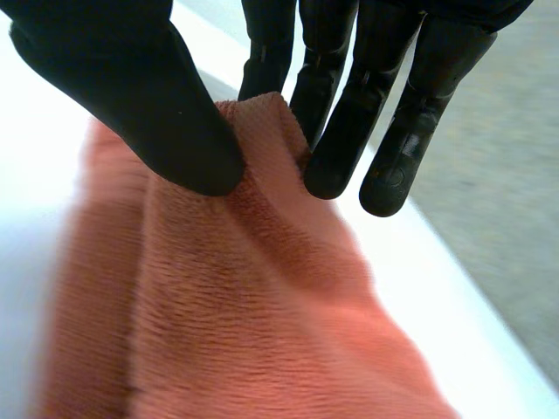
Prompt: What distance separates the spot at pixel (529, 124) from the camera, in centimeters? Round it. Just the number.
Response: 57

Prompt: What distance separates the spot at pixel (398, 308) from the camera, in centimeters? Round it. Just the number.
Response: 34

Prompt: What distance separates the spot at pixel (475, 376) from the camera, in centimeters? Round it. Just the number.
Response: 35

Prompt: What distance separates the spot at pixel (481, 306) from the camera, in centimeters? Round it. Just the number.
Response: 53

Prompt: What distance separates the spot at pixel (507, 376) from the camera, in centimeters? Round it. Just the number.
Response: 41

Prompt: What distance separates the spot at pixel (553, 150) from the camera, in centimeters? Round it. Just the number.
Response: 54

